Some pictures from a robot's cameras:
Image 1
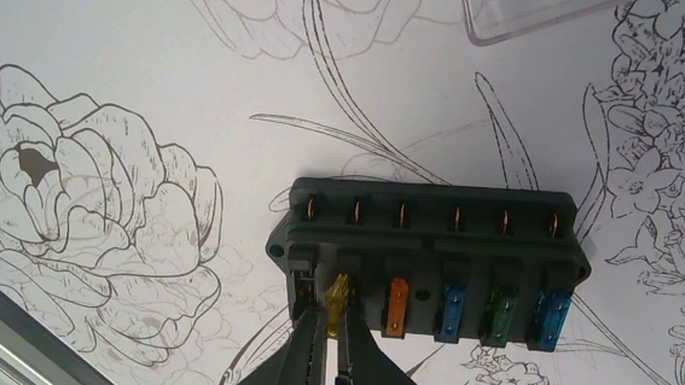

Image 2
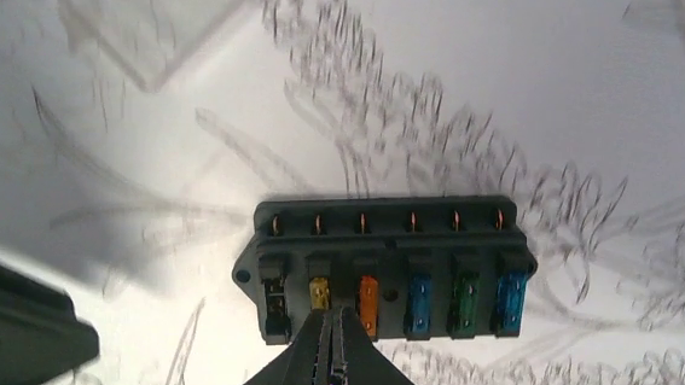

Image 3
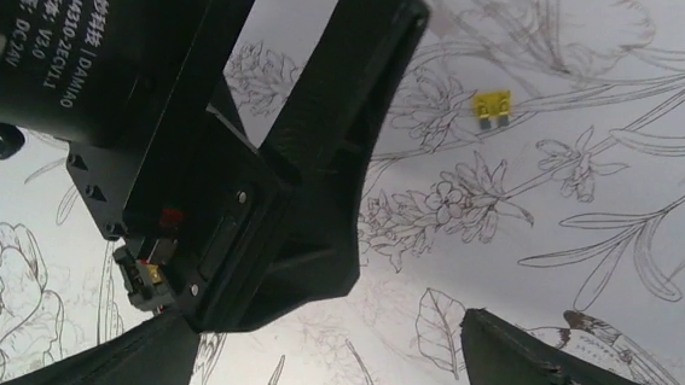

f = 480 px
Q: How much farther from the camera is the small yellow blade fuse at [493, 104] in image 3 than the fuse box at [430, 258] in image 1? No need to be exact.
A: 104 millimeters
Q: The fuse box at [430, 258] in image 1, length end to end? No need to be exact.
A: approx. 107 millimeters
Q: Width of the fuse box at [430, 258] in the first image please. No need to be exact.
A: approx. 49 millimeters
